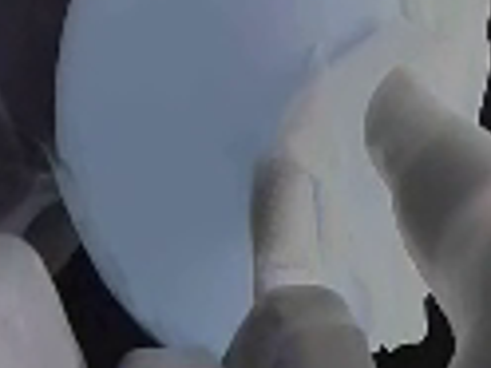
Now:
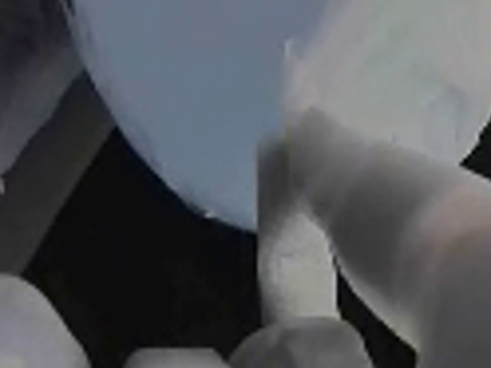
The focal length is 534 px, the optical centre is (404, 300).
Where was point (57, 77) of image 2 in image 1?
[34, 206]
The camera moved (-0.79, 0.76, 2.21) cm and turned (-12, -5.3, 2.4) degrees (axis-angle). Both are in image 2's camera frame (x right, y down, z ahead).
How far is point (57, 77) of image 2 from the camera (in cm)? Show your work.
In image 1: (34, 206)
Lens distortion: too large to triangulate
Estimated depth: about 22.0 cm
